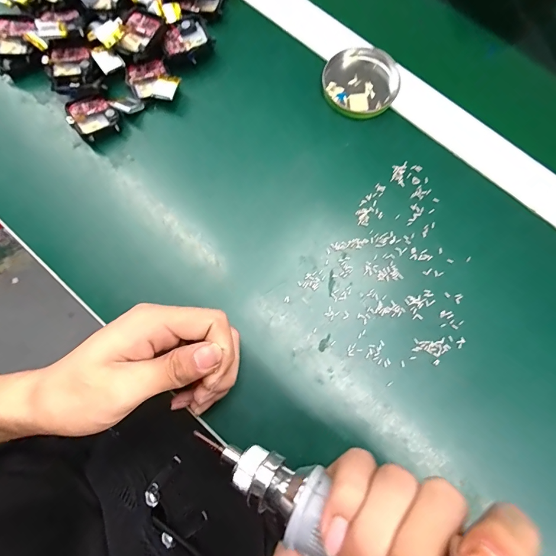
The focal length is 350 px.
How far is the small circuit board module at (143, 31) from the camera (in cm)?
29.9
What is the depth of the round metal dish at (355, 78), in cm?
31.2
